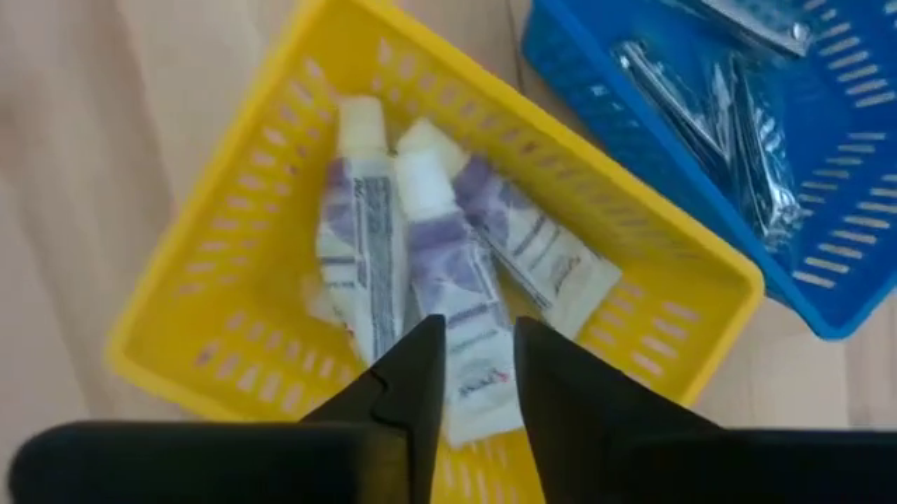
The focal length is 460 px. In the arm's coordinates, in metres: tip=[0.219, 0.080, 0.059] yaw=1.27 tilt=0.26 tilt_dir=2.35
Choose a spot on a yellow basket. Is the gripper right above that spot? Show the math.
Yellow basket: pixel (196, 303)
Where the gripper would land: (465, 300)
Offset right in the picture ≈ -0.077 m
Offset up in the picture ≈ 0.001 m
Picture right, in the arm's axes = (cos(yaw), sin(yaw)) = (cos(1.27), sin(1.27)) = (0.296, 0.955)
Picture up, in the arm's axes = (-sin(yaw), cos(yaw)) = (-0.955, 0.296)
Move = offset right × picture right + offset up × picture up = -0.077 × (0.296, 0.955) + 0.001 × (-0.955, 0.296) = (-0.024, -0.073) m
New position = tip + move = (0.219, 0.080) + (-0.024, -0.073) = (0.195, 0.007) m
Distance to move = √((-0.024)² + (-0.073)²) = 0.077 m
Lined up (within 0.02 m)? 0.077 ≥ 0.02, so no
